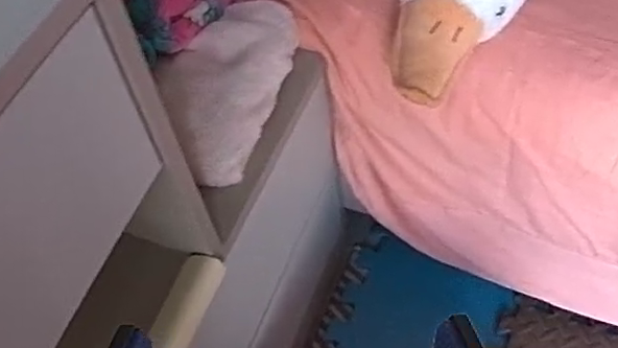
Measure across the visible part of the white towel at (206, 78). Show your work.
Physical size ≈ 12.6 cm
Edge pixels: (162, 59), (272, 108)
Size in the image = √((272 − 162)² + (108 − 59)²) = 120 px
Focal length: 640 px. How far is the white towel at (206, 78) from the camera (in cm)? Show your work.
Depth = focal length × physical size / size in the image = 640 × 12.6 / 120 = 67.2 cm
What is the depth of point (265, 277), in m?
0.717
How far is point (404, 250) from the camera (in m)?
1.045
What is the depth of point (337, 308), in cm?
99.7
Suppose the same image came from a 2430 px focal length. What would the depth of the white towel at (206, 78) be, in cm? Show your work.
Depth = focal length × physical size / size in the image = 2430 × 12.6 / 120 = 255.2 cm
